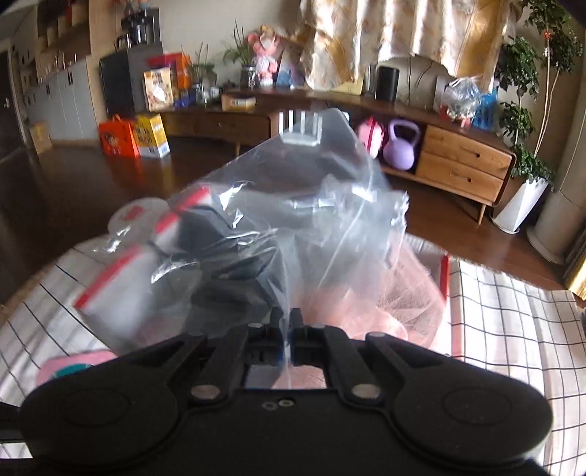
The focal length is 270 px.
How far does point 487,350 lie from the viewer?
0.259 metres

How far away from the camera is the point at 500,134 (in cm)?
111.8

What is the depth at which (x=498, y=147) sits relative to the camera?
1.003m

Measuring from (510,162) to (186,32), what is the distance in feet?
7.571

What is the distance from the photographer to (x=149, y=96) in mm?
1586

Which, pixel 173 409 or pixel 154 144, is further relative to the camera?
pixel 154 144

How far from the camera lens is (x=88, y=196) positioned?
1479mm

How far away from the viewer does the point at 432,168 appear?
4.019 feet

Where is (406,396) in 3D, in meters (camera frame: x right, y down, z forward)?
(0.026, 0.032, 0.050)

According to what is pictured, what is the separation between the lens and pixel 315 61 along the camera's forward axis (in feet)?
4.227

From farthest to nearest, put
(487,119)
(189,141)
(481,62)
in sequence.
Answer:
(189,141)
(487,119)
(481,62)

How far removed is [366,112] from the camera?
135.6 centimetres

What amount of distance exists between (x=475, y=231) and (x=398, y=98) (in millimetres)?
891

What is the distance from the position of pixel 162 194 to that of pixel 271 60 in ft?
3.541

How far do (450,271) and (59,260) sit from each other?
25.27 inches

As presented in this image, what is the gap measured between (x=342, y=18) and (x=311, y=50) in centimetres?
27.5

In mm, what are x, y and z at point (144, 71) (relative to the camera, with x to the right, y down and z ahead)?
(-1105, -1375, 1563)

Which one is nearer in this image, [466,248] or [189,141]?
[466,248]

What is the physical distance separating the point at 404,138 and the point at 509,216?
766mm

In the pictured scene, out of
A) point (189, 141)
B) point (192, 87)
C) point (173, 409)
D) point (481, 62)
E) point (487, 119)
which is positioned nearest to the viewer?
point (173, 409)

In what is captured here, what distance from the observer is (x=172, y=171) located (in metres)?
1.640

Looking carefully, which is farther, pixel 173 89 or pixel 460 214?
pixel 173 89

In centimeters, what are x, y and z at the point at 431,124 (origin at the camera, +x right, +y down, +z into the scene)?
(70.3, -60.9, 109.8)
